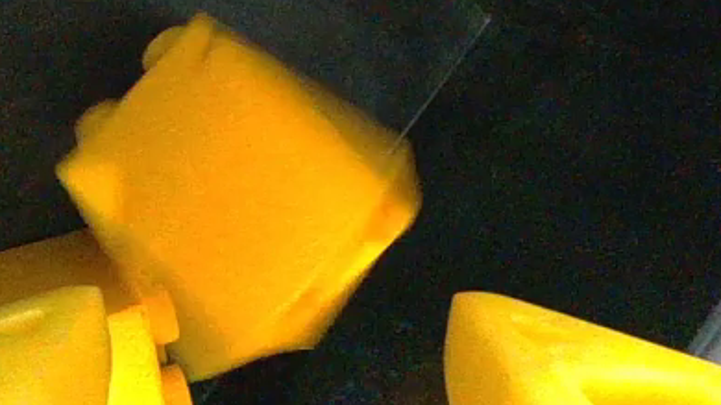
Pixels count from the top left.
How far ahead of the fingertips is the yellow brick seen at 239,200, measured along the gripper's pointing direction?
2.2 centimeters
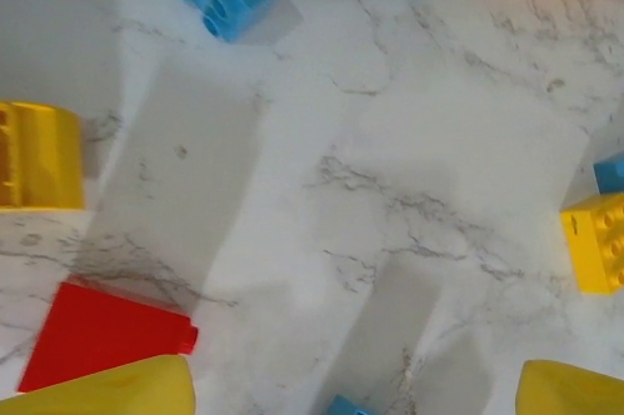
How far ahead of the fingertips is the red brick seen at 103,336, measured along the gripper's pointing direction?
3.8 centimeters
